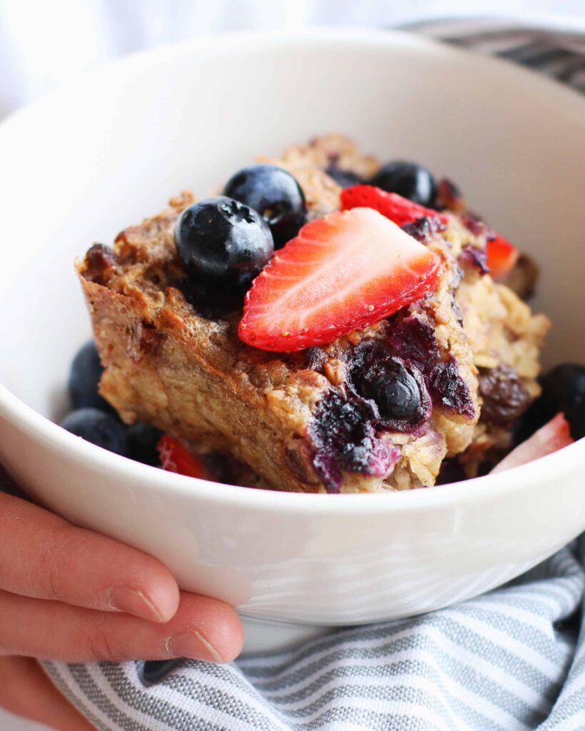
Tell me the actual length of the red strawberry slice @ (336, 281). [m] Maybe 0.032 m.
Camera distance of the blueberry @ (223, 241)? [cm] 20.0 cm or so.
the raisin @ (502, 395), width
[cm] Approximately 1.1 cm.
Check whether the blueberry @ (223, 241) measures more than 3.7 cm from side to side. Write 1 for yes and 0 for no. 0
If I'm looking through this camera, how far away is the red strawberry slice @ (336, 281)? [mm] The red strawberry slice @ (336, 281) sits about 199 mm away.
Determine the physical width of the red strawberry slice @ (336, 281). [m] That'd be about 0.019 m.
